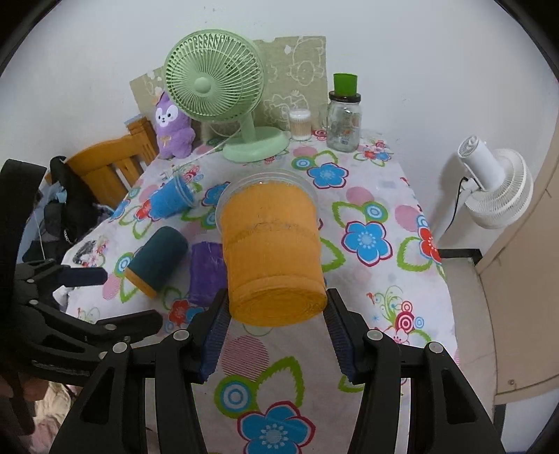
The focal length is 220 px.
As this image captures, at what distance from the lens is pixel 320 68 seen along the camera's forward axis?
418 mm

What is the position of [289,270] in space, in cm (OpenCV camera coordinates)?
(0.5, 1.4, 9.6)

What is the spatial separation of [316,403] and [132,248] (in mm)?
412

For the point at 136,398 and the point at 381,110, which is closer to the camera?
the point at 136,398

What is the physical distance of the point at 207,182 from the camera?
0.454 metres

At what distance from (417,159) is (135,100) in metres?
0.967

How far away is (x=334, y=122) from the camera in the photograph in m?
0.419

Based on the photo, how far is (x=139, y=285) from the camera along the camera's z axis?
0.825 feet

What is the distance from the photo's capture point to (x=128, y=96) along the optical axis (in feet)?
1.536

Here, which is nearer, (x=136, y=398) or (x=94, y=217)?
(x=136, y=398)

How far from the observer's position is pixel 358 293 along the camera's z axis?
26.0 cm

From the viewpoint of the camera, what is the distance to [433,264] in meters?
0.266

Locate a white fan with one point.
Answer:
(496,185)

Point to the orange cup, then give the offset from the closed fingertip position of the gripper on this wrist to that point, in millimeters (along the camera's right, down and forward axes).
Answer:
(273, 251), offset (-3, -31, -29)

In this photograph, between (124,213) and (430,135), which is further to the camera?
(430,135)

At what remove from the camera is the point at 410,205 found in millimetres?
344

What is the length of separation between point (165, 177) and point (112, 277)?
0.295 metres

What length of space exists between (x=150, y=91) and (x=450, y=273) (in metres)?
1.625

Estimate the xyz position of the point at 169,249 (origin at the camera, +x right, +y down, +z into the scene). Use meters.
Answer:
(-0.161, 0.015, 0.294)
